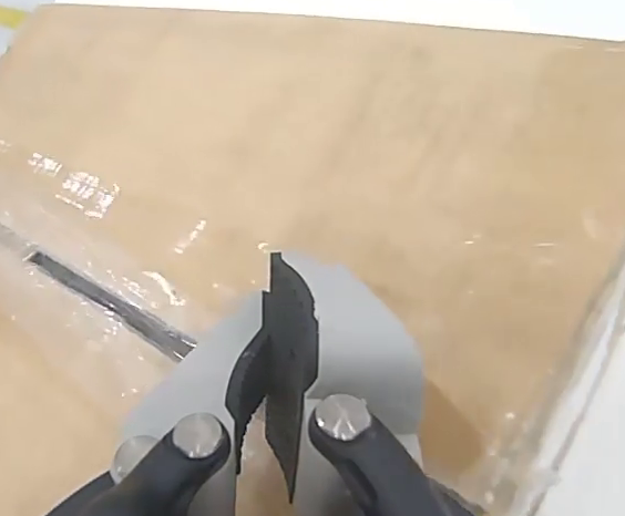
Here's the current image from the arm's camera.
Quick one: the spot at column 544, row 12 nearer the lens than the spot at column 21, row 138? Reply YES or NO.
NO
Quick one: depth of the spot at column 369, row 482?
74 millimetres
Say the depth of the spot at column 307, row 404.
91 millimetres
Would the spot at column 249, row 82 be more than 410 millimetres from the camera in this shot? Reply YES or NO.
NO
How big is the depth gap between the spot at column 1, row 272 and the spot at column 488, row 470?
80 millimetres
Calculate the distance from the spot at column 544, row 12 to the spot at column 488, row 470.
342 millimetres
